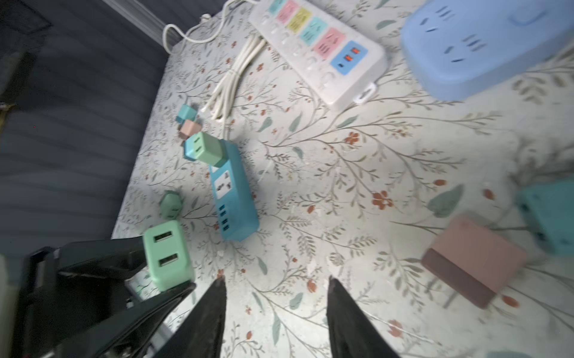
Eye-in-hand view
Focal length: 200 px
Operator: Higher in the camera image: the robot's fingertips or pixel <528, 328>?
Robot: The robot's fingertips.
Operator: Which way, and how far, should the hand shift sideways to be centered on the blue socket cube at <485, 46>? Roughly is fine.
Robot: Right by 17 cm.
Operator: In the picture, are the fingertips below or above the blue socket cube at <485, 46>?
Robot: Below.
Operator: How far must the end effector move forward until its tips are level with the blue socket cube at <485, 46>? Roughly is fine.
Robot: 12 cm.
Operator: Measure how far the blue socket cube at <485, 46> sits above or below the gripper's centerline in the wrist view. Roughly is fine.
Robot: Up by 10 cm.
